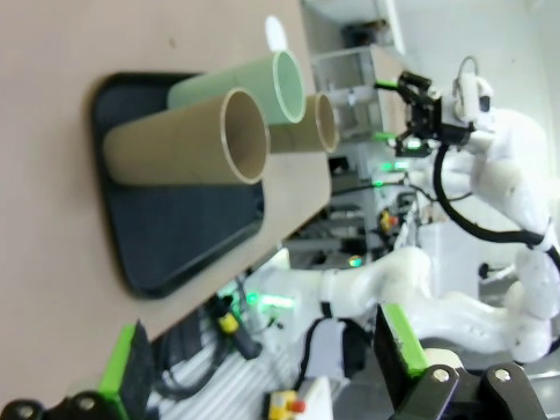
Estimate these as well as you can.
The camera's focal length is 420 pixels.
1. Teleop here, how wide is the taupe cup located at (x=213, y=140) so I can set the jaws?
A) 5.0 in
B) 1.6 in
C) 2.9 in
C
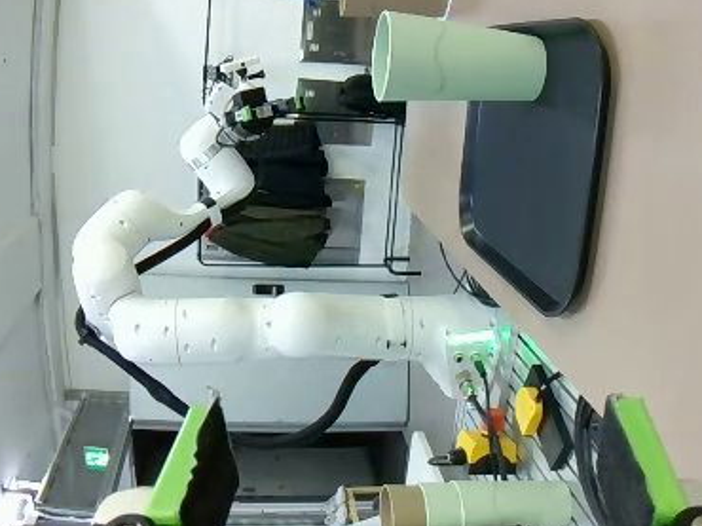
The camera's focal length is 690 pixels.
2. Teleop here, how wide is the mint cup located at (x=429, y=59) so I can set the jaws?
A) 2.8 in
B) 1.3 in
A
